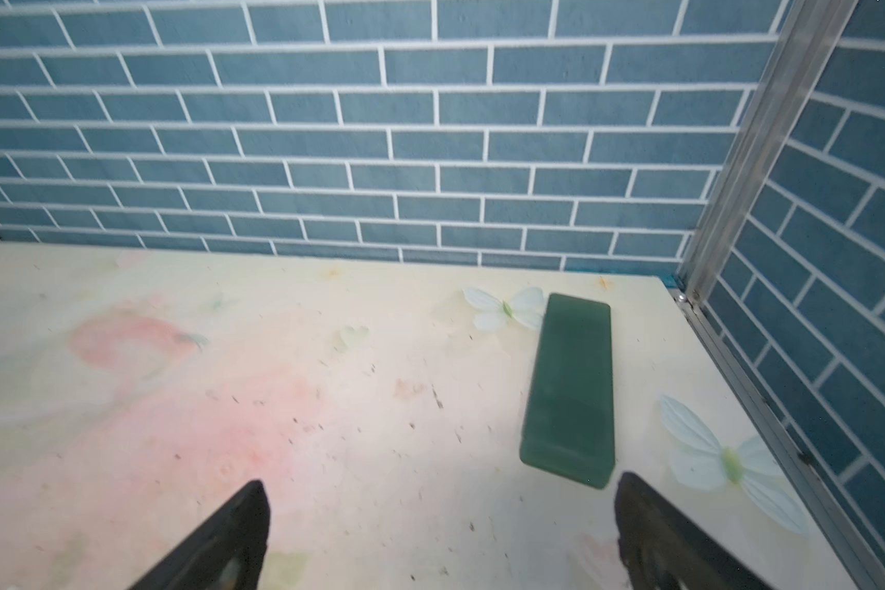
Q1. Guess how far the dark green block @ (568, 433) is from the lens.
A1. 10.9 inches

Q2. How far must I translate sideways so my jaws align with the dark green block @ (568, 433)?
A2. right by 4.2 inches

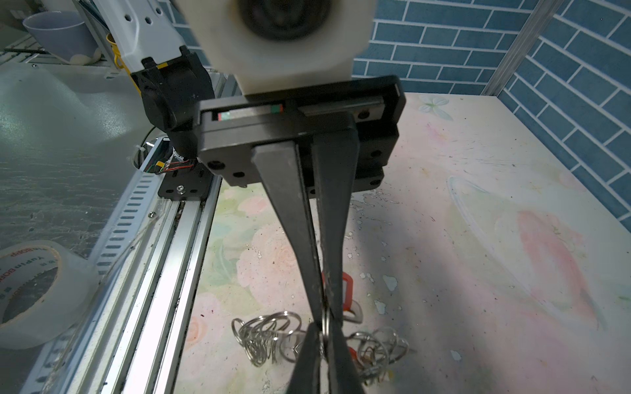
Q3. Guess how far the tape roll @ (77, 274) is from the lens.
A3. 9.5 inches

Q4. How far must I translate sideways so my jaws align with the tape roll @ (77, 274)?
A4. left by 10.3 inches

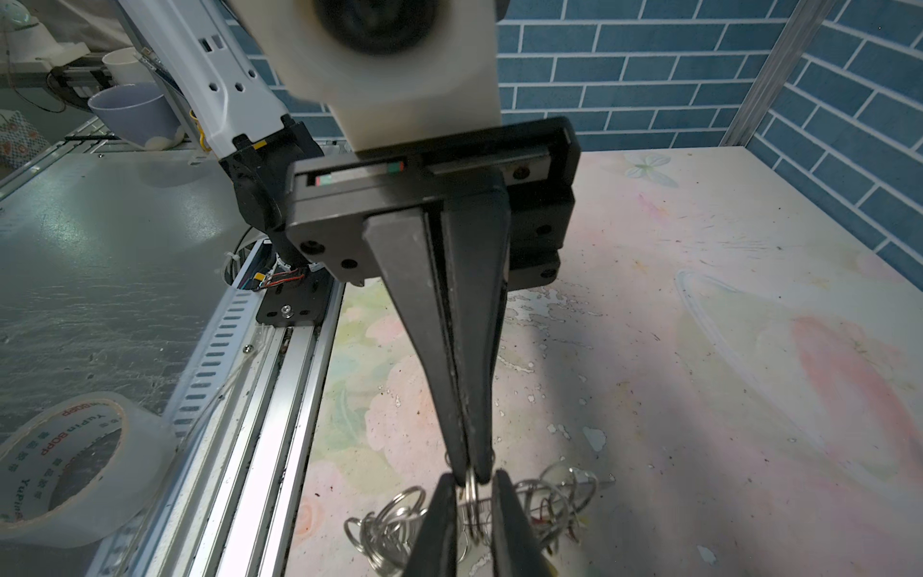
Q5. Guess how far the tape roll @ (88, 520) is from the lens.
A5. 8.8 inches

Q6. How far must I translate sideways so my jaws align with the tape roll @ (88, 520)?
A6. left by 10.3 inches

